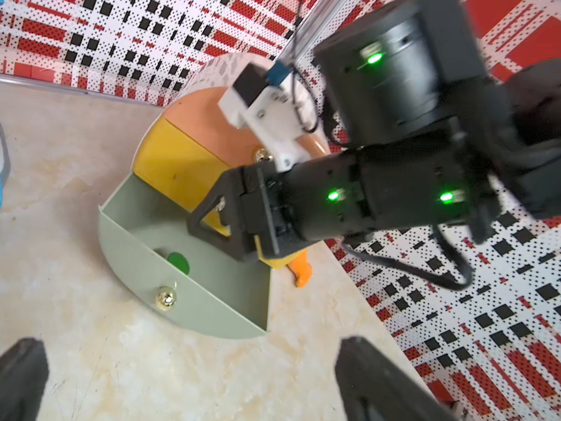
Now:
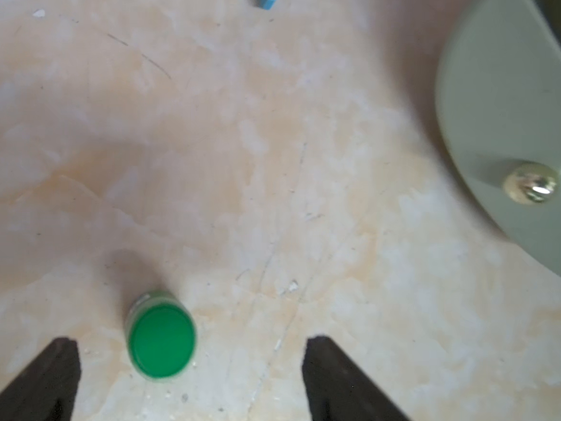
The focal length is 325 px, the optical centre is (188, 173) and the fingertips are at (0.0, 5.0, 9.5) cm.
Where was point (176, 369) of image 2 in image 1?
out of view
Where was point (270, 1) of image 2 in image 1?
out of view
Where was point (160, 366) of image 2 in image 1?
out of view
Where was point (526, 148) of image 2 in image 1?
[156, 281]
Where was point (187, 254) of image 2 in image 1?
out of view
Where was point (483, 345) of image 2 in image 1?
[203, 402]
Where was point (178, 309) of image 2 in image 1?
out of view
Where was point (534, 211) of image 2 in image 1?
[174, 310]
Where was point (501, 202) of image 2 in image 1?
[164, 311]
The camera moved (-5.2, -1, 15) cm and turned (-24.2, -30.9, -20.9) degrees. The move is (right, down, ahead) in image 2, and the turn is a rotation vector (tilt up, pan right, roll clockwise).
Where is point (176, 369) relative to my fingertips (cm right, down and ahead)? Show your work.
Match in image 1: out of view, so can't triangulate
Depth by eye ≈ 15.0 cm
Right of the camera ≈ -0.6 cm
Down from the camera ≈ 8.5 cm
From the fingertips = (right, down, depth) - fingertips = (-0.6, 8.5, 15.0) - (0.0, 5.0, 9.5) = (-0.6, 3.5, 5.5) cm
If I closed now, would that point be between the fingertips? no
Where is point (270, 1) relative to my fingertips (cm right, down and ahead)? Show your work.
Match in image 1: out of view, so can't triangulate
Depth by eye ≈ 21.6 cm
Right of the camera ≈ 5.5 cm
Down from the camera ≈ -10.8 cm
From the fingertips = (right, down, depth) - fingertips = (5.5, -10.8, 21.6) - (0.0, 5.0, 9.5) = (5.5, -15.8, 12.1) cm
If I closed now, would that point be between the fingertips? no
